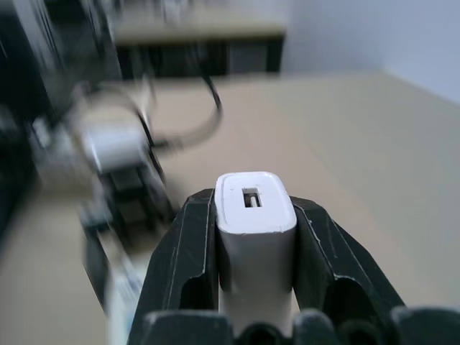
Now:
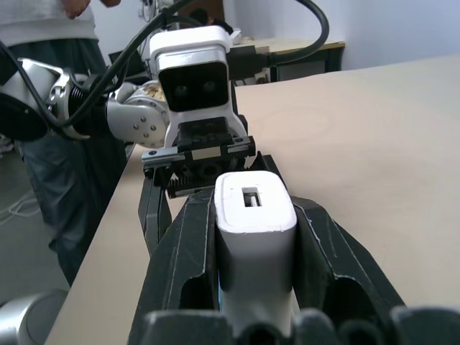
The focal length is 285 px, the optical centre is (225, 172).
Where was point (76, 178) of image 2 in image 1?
out of view
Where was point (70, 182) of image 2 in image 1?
out of view
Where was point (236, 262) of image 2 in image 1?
on the gripper
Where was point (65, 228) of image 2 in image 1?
out of view
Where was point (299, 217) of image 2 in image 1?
on the gripper
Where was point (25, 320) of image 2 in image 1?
out of view
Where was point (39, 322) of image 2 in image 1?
out of view
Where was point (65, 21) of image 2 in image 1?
out of view
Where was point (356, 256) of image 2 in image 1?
on the gripper
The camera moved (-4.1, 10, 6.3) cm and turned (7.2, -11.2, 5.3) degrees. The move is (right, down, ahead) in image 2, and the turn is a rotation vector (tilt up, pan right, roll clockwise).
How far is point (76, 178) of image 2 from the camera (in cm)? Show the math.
In image 1: out of view, so can't triangulate
Estimated depth ≈ 79.1 cm
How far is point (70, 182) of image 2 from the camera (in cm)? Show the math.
In image 1: out of view, so can't triangulate
Estimated depth ≈ 78.4 cm
